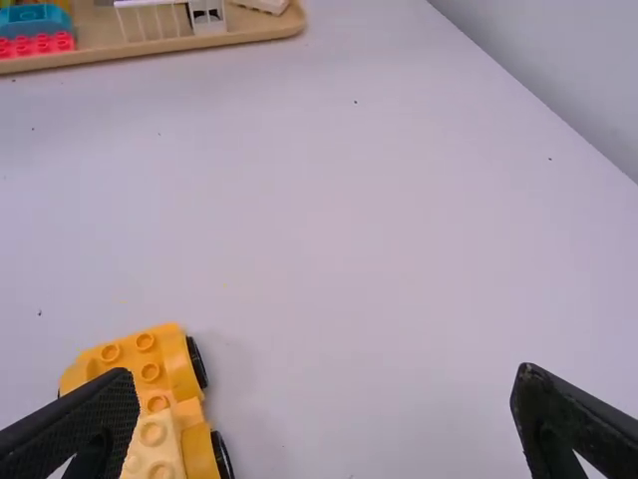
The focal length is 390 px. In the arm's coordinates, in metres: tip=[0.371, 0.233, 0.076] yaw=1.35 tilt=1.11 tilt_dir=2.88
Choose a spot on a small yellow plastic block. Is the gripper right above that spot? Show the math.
Small yellow plastic block: pixel (154, 458)
Going straight down, the gripper lands at: (304, 462)
Error right in the picture ≈ -0.059 m
Error up in the picture ≈ -0.006 m
Picture right, in the arm's axes = (cos(yaw), sin(yaw)) = (cos(1.35), sin(1.35)) = (0.219, 0.976)
Picture up, in the arm's axes = (-sin(yaw), cos(yaw)) = (-0.976, 0.219)
Move = error right × picture right + error up × picture up = -0.059 × (0.219, 0.976) + (-0.006) × (-0.976, 0.219) = (-0.007, -0.059) m
New position = tip + move = (0.371, 0.233) + (-0.007, -0.059) = (0.364, 0.174) m
Distance to move = √((-0.007)² + (-0.059)²) = 0.059 m
Lined up (within 0.02 m)? 0.059 ≥ 0.02, so no
